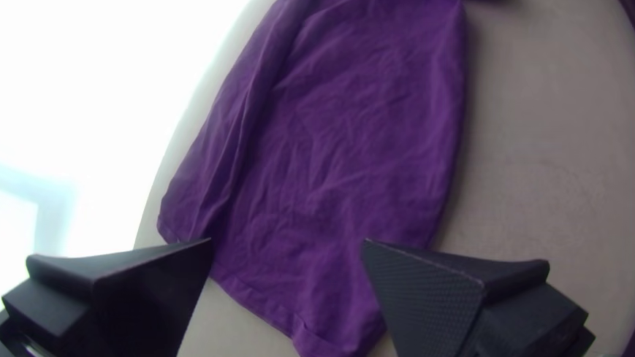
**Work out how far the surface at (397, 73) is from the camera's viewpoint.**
around 20.5 cm

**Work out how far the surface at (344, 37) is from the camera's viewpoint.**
around 24.4 cm

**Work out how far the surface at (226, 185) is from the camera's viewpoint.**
around 26.2 cm

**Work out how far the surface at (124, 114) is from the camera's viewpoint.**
around 44.0 cm

